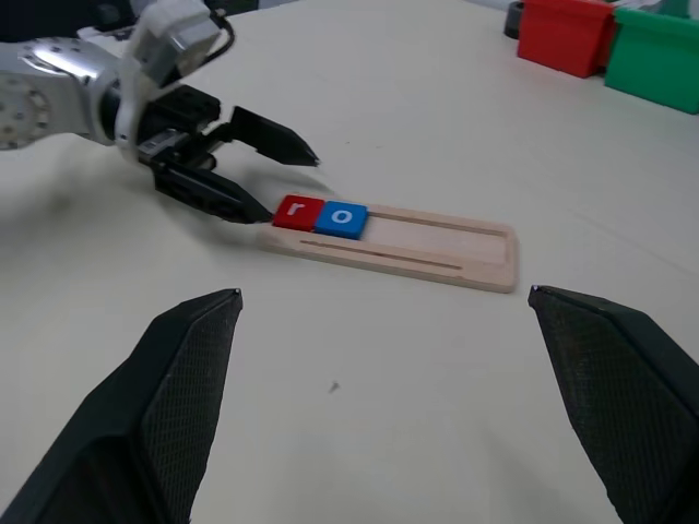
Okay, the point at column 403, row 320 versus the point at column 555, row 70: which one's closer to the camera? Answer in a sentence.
Of the point at column 403, row 320 and the point at column 555, row 70, the camera is closer to the point at column 403, row 320.

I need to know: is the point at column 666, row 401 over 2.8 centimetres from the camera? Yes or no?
Yes

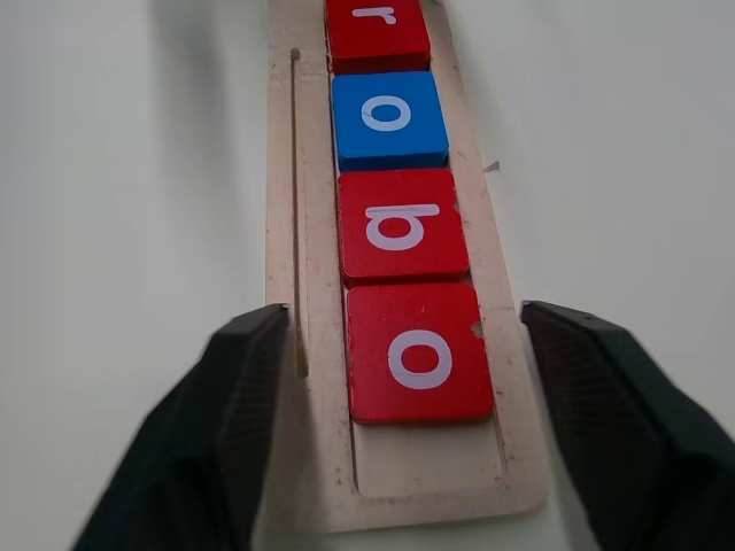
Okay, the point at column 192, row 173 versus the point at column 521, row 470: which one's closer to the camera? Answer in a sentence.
Of the point at column 192, row 173 and the point at column 521, row 470, the camera is closer to the point at column 521, row 470.

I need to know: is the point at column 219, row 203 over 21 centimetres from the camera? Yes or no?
No

